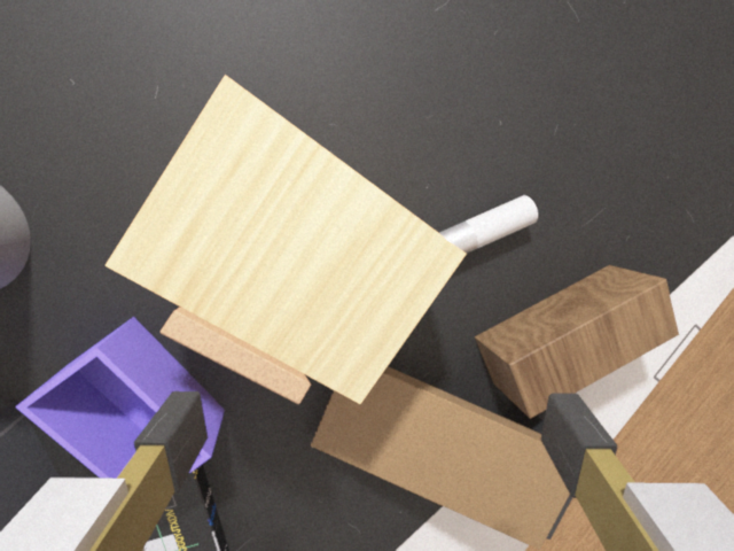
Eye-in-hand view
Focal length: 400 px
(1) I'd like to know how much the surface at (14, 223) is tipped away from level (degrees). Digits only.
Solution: 90
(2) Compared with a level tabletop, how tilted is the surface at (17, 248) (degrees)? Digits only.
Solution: 90
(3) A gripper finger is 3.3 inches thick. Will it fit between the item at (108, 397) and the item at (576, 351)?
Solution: Yes
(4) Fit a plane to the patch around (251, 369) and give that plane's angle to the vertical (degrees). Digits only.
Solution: 77
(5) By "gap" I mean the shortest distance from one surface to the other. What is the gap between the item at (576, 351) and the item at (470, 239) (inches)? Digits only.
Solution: 2.3
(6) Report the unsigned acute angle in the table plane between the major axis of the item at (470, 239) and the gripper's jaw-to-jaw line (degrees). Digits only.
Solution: 22
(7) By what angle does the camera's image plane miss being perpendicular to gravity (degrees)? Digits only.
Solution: 17
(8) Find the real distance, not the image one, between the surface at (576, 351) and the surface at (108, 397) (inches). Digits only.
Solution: 10.8
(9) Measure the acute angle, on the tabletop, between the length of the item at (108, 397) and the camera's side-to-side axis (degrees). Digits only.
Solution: 55
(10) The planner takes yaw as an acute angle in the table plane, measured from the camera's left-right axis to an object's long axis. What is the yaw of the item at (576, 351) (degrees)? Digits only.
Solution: 25
